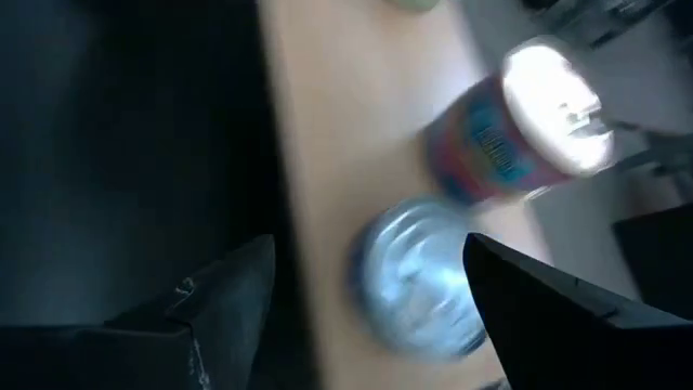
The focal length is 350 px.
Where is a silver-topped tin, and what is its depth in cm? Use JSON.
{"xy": [417, 275], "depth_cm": 18.4}
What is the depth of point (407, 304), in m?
0.175
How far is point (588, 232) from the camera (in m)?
1.978
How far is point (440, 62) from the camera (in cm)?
31.0
